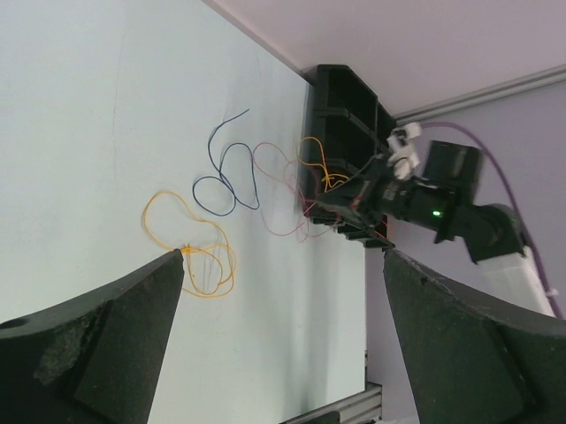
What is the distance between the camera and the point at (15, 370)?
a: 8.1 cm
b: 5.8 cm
b
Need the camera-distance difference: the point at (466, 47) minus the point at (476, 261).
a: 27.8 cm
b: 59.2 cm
a
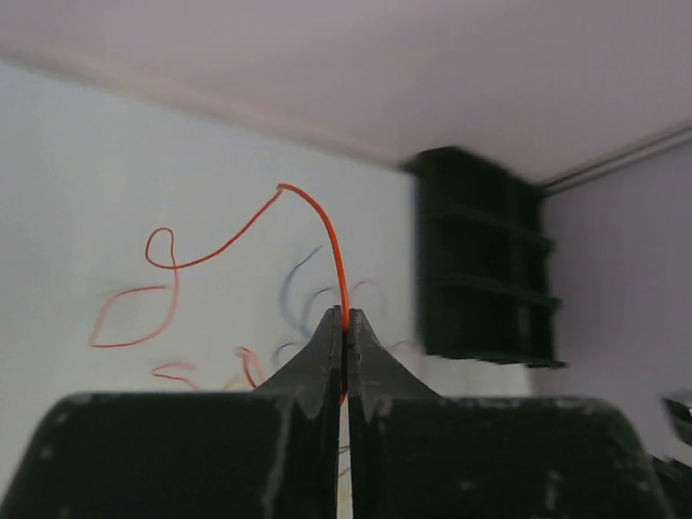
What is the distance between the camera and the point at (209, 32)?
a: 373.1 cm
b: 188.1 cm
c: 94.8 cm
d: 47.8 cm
d
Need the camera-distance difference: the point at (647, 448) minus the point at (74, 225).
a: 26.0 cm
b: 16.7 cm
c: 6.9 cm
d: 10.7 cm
a
